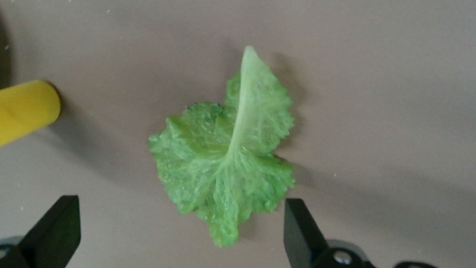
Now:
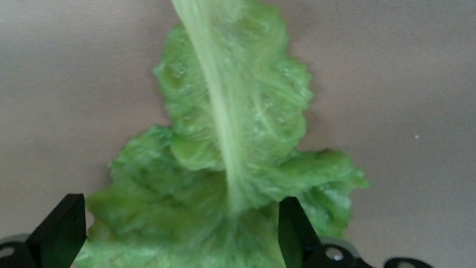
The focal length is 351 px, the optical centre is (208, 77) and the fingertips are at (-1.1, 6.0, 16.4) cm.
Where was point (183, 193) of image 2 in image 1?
[209, 140]
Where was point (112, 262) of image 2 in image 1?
[163, 150]
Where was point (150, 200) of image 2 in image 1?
[193, 134]
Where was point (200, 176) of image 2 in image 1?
[220, 138]
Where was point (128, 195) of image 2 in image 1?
[185, 125]
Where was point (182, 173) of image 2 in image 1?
[214, 132]
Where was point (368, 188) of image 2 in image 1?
[295, 190]
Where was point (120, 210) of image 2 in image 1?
[178, 130]
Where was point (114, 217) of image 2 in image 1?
[174, 131]
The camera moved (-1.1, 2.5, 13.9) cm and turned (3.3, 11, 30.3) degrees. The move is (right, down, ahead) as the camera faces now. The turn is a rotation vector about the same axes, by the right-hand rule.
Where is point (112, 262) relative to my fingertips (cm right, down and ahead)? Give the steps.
Same point in image 1: (163, 150)
Lens distortion: small
Without the rotation = (163, 150) rotated by (-3.3, -11, -30.3) degrees = (145, 205)
Shift in y = 205 − 262 = -57 px
Pixels from centre = 205 − 77 = 128 px
Depth = (focal length × move down − pixels from centre × move ahead) / shift = (351 × 2.5 − 128 × 13.9) / (-57) = (877.5 − 1779.2) / (-57) = -901.7 / (-57) = 15.8 cm
Right of the camera = (x − centre x) × depth / focal length = (112 − 208) × 15.8 / 351 = -4.3 cm
Down from the camera = (y − centre y) × depth / focal length = (262 − 77) × 15.8 / 351 = 8.3 cm
From the fingertips = (right, down, depth) − fingertips = (-4.3, 8.3, 15.8) − (-1.1, 6.0, 16.4) = (-3.2, 2.3, -0.6) cm
Between the fingers? no
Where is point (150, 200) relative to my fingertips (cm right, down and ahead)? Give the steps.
Same point in image 1: (193, 134)
Lens distortion: small, but the parallax is too slight for a reliable depth
Depth ≈ 14.6 cm
Right of the camera = (x − centre x) × depth / focal length = (150 − 208) × 14.6 / 351 = -2.4 cm
Down from the camera = (y − centre y) × depth / focal length = (200 − 77) × 14.6 / 351 = 5.1 cm
From the fingertips = (right, down, depth) − fingertips = (-2.4, 5.1, 14.6) − (-1.1, 6.0, 16.4) = (-1.3, -0.9, -1.8) cm
Between the fingers? maybe
